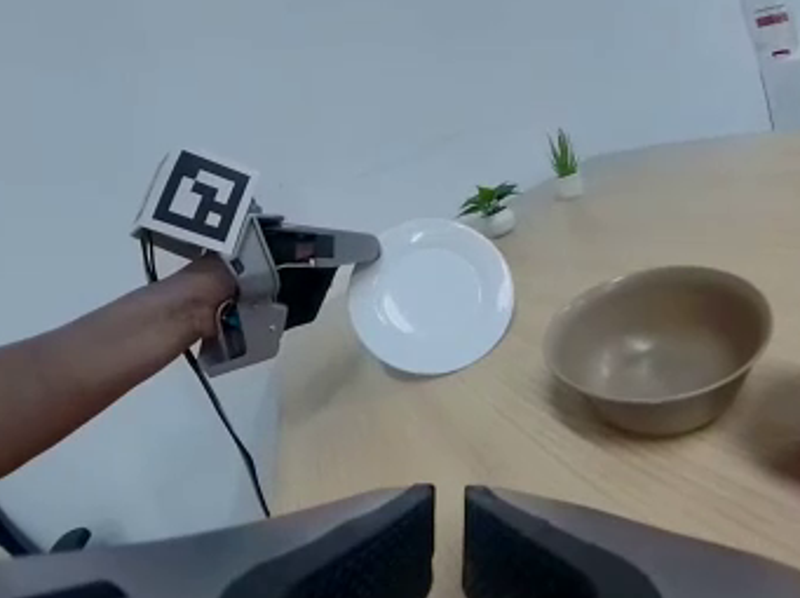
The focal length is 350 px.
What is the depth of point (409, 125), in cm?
82.7
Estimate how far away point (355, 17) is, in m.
0.709
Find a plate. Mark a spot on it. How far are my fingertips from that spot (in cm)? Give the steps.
Where the fingertips would meet: at (432, 483), depth ≈ 10.7 cm
Plate: at (432, 308), depth ≈ 32.6 cm
Forward = object depth − fingertip depth = 32.6 − 10.7 = 21.9 cm
Right of the fingertips ≈ -1.3 cm
Down from the fingertips ≈ -6.2 cm
Total distance = √(forward² + right² + down²) = √(21.9² + (-1.3)² + (-6.2)²) = 22.8 cm
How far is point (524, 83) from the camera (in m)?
0.921
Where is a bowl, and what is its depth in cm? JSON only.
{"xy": [660, 350], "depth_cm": 21.1}
